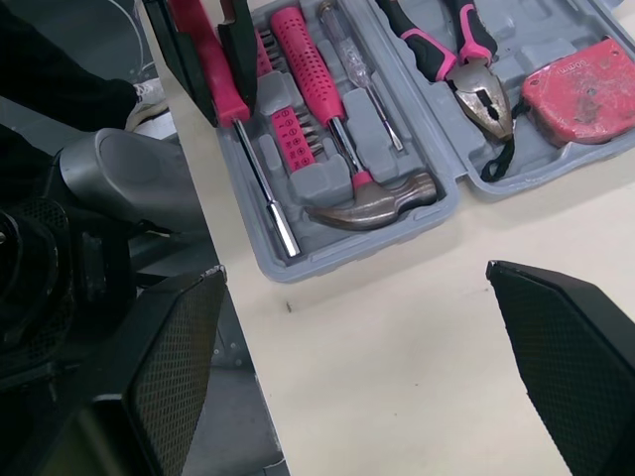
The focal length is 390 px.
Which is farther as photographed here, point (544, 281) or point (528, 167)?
point (528, 167)

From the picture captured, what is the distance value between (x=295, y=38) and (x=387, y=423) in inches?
9.89

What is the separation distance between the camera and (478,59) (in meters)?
0.238

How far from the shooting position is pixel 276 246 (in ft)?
0.765

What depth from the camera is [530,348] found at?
83 millimetres

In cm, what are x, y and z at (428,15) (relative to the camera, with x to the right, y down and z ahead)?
(7.6, -15.4, 26.6)

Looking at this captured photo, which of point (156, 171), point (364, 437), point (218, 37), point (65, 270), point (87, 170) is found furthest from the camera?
point (156, 171)

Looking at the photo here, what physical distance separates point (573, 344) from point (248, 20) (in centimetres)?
21.6

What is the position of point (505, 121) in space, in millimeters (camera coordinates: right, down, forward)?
(109, -68, 224)

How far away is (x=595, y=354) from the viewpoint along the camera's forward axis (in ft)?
0.203

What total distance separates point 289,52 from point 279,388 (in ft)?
0.720

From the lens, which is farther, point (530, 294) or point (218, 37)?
point (218, 37)

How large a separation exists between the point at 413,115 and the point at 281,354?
161 millimetres

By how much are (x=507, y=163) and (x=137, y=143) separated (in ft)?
1.113

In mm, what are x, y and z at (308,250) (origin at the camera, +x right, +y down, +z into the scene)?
(-6, 7, 230)

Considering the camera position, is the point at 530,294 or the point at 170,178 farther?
the point at 170,178

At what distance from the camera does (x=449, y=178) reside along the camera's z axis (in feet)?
0.712

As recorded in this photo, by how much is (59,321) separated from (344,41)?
0.888 ft

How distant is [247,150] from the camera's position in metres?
0.239

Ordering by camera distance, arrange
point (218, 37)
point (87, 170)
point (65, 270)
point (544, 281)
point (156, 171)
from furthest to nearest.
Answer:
1. point (156, 171)
2. point (87, 170)
3. point (65, 270)
4. point (218, 37)
5. point (544, 281)

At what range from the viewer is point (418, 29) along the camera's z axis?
0.254 meters

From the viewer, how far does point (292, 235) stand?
229 millimetres

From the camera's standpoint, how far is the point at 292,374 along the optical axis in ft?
0.705
